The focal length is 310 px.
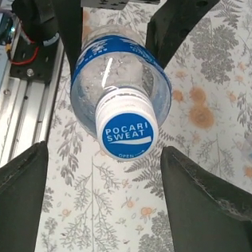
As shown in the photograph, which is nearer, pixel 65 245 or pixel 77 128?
pixel 65 245

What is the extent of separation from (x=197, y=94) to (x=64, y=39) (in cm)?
39.2

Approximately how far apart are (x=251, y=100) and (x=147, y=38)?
38.3 centimetres

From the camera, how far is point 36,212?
0.412 feet

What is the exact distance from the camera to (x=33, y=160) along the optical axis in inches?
4.71

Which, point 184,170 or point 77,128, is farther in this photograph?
point 77,128

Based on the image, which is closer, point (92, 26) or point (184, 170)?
point (184, 170)

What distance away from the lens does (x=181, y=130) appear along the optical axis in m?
0.543

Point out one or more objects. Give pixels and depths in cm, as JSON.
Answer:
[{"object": "blue-and-white printed cap", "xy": [126, 132], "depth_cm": 14.8}]

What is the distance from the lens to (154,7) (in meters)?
0.631

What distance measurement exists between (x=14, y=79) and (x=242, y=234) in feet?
1.680

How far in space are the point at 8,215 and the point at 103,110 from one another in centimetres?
7.4

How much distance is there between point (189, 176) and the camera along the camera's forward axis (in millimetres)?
105

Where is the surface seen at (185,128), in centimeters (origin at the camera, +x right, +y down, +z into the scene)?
(10.1, 0.3, 54.6)

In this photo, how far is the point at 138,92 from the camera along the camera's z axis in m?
0.160

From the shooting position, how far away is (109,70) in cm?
17.6

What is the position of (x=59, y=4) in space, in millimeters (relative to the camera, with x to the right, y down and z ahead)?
(-43, -78, 196)

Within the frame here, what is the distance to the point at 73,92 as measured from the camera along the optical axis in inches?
7.41
